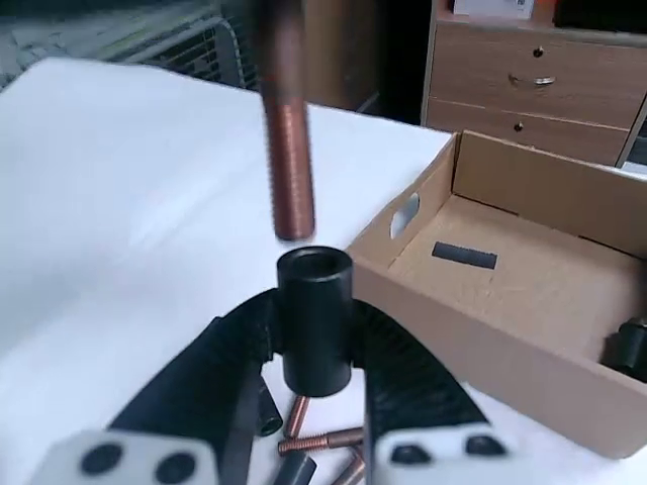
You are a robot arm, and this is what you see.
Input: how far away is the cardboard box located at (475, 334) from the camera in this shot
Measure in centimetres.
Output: 26.2 centimetres
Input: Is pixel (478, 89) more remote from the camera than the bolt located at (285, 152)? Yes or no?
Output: yes
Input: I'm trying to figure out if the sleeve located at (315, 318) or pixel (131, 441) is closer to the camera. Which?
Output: pixel (131, 441)
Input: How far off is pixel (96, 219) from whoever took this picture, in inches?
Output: 17.3 inches
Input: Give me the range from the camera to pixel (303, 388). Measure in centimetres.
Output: 13.3 centimetres
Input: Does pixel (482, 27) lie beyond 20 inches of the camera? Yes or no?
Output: yes
